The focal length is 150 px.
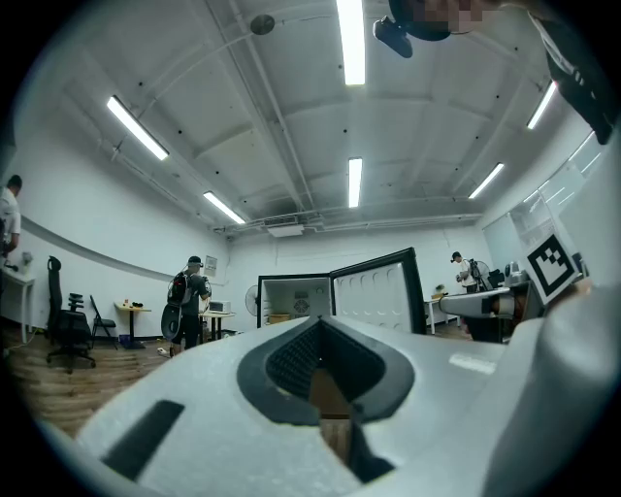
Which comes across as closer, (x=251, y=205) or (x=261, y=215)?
(x=251, y=205)

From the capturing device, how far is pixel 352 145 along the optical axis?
7.644ft

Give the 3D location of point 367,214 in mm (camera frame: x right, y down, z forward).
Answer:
(1517, -924, 3908)

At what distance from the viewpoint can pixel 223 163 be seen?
2.33 meters

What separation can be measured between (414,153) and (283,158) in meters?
2.69

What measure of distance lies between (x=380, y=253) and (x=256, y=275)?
3.52 metres

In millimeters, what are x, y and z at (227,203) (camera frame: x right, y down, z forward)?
(-1973, -1008, 3027)

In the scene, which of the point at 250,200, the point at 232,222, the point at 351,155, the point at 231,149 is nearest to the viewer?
the point at 231,149

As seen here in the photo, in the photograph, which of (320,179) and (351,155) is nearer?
(351,155)

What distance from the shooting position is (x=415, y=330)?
34.1 centimetres

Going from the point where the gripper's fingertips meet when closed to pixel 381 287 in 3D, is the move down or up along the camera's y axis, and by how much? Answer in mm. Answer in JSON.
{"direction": "down", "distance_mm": 91}

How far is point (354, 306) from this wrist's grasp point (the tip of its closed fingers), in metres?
0.52

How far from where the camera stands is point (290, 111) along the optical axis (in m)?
1.68

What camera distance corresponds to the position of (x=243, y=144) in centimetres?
205.7

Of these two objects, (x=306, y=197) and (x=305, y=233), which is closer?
(x=306, y=197)

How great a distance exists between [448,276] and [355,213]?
320.4cm

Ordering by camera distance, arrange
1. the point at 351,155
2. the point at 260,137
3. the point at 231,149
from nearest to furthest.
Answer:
1. the point at 260,137
2. the point at 231,149
3. the point at 351,155

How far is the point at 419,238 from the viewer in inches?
139.98

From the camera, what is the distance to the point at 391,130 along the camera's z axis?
6.559 ft

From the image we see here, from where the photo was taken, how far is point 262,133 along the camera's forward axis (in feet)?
5.88

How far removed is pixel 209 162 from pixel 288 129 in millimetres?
1640

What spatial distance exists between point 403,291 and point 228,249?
16.827 feet

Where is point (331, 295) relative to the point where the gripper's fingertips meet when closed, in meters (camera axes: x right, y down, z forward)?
(0.083, 0.190, 0.596)

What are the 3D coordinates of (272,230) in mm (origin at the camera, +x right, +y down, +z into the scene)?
(-1073, -432, 3747)

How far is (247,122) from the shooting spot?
1726 millimetres

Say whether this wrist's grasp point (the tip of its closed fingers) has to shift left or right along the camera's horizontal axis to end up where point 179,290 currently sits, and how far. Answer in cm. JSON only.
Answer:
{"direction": "left", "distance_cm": 162.8}

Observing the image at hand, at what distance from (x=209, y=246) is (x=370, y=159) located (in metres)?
4.66
